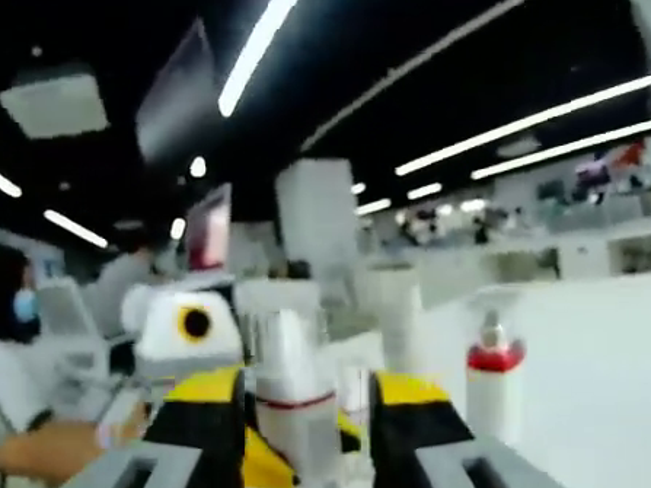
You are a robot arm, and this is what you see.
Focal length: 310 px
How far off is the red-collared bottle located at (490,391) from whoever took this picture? 16.7 centimeters
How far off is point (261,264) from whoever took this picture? 531.5 centimeters
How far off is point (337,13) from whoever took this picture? 212.0 centimeters
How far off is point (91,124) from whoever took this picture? 221.3 centimeters
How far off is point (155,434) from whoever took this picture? 6.3 centimeters
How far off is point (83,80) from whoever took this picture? 165.1 centimeters
